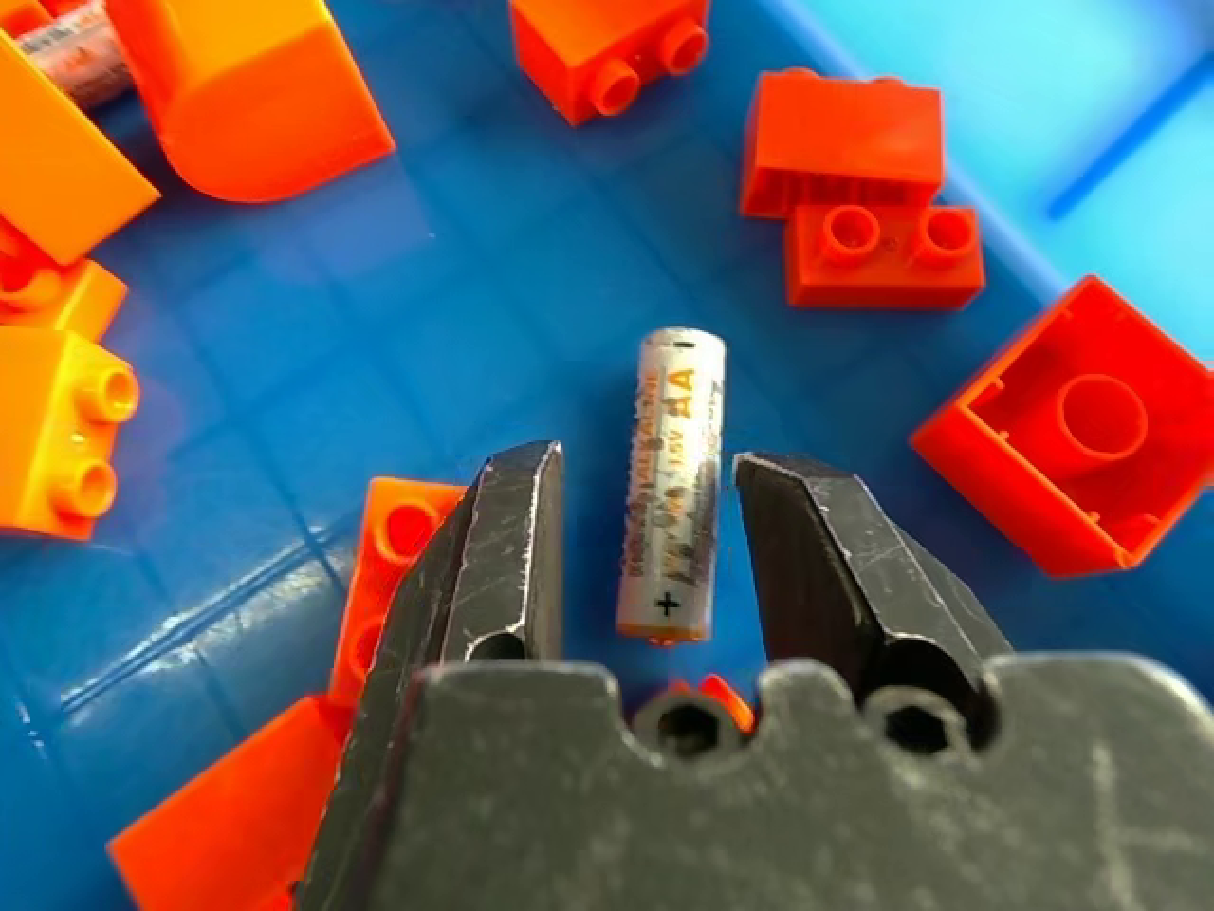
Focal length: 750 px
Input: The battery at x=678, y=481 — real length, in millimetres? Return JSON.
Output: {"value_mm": 49}
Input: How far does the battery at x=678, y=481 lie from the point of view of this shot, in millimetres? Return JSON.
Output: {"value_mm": 114}
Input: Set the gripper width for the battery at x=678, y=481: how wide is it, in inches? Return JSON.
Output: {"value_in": 0.5}
